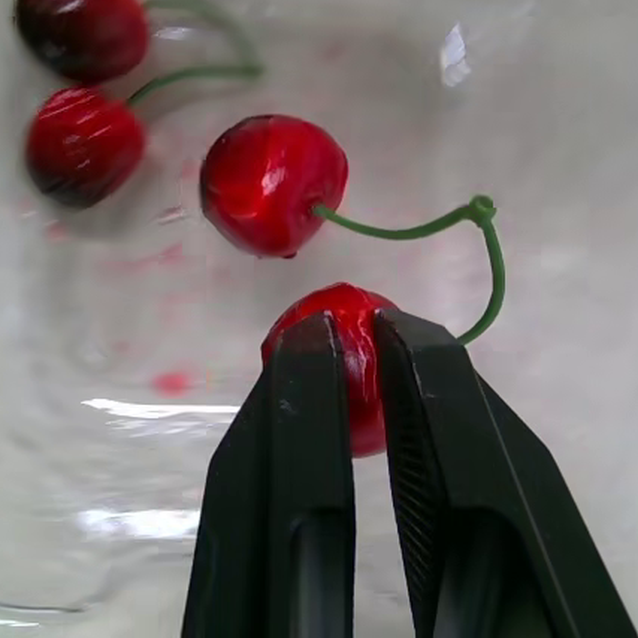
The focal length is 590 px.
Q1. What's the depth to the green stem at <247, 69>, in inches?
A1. ~6.7 inches.

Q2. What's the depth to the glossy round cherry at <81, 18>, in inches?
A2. ~5.5 inches.

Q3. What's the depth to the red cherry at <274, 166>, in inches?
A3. ~4.5 inches.

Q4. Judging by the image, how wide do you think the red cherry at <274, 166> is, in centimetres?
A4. ~2.9 centimetres.

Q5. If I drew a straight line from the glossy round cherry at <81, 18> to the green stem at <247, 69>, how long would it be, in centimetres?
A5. ~4.8 centimetres.

